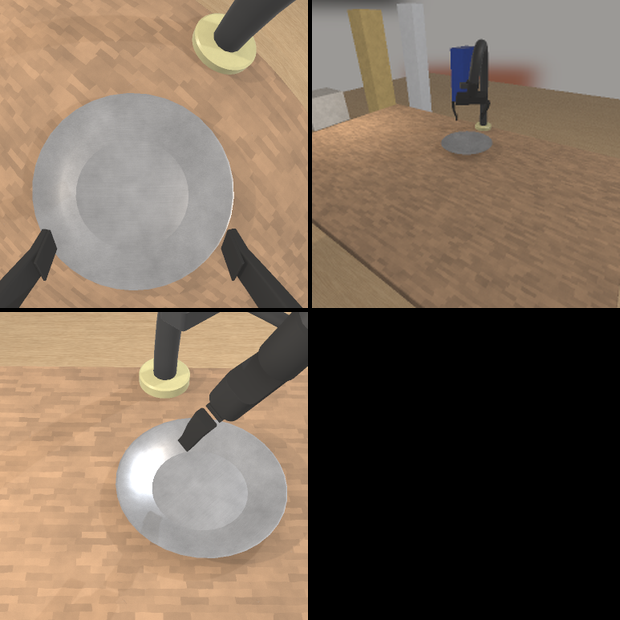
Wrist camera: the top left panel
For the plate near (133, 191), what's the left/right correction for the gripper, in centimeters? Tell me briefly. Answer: Looks like 0.6 cm left.
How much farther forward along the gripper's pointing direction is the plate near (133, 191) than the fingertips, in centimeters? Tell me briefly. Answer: The plate near (133, 191): 12.7 cm.
